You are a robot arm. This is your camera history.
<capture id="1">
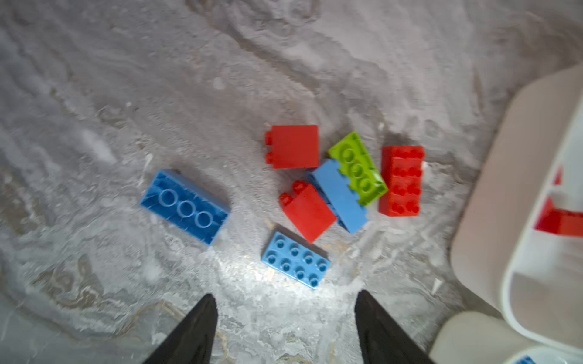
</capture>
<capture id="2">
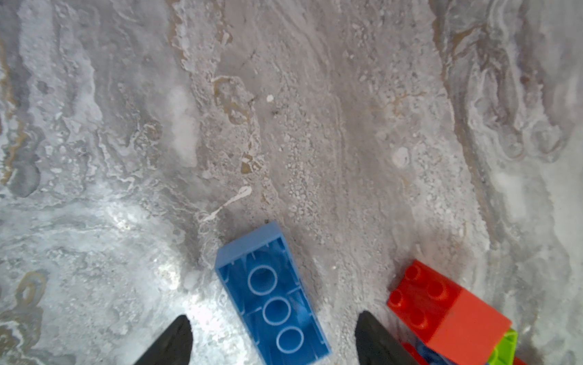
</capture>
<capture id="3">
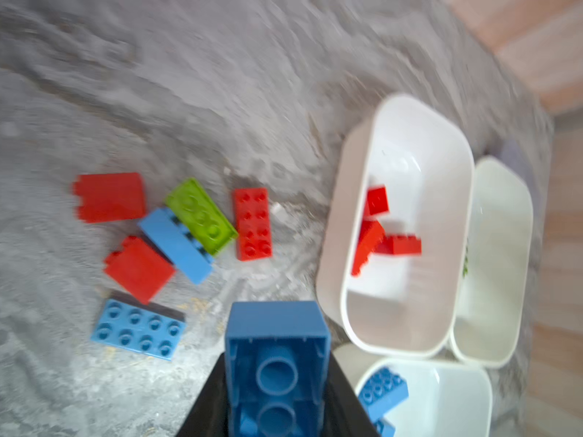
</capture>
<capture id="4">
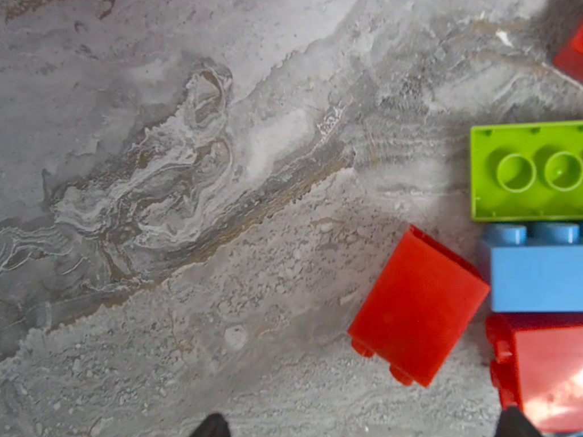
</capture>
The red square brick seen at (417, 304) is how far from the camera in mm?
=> The depth is 120 mm.
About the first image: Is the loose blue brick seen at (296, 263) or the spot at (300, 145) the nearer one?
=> Looks like the spot at (300, 145).
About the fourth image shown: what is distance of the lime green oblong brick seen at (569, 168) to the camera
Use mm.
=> 118 mm, roughly.
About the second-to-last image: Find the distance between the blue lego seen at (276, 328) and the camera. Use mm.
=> Looks like 72 mm.
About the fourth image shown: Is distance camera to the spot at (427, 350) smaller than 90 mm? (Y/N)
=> N
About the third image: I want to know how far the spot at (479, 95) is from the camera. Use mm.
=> Roughly 457 mm.
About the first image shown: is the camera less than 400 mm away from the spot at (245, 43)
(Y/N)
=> Y
